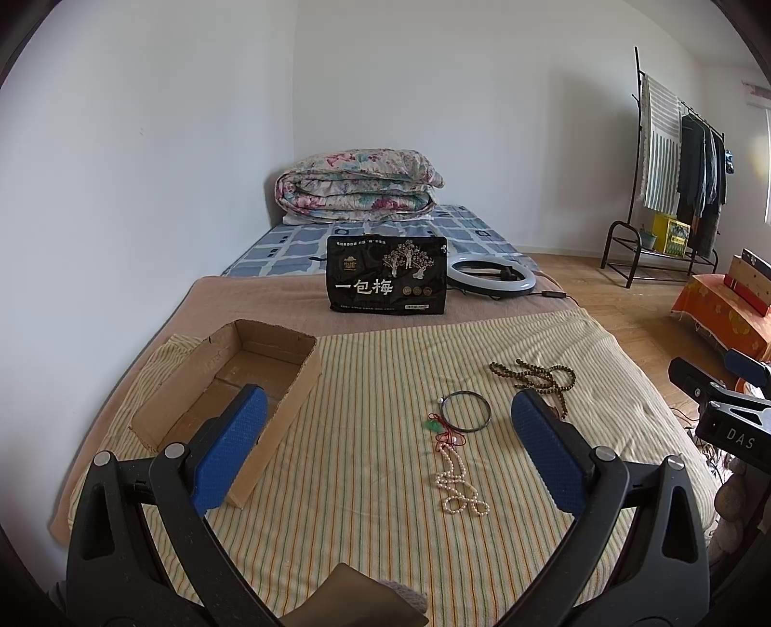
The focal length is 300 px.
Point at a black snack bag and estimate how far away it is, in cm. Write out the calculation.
Location: (373, 273)
Opposite edges: (326, 272), (445, 276)
Apparent size = √((445 - 326)² + (276 - 272)²) = 119 px
Real size ≈ 23.3 cm
Distance from the camera = focal length · real size / apparent size = 300 · 23.3 / 119 = 58.7 cm
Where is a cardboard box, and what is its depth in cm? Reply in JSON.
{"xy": [247, 351], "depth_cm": 46.0}
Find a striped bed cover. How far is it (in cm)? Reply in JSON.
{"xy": [346, 490], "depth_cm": 27.4}
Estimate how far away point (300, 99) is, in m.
1.376
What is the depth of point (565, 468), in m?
0.065
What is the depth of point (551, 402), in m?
0.372
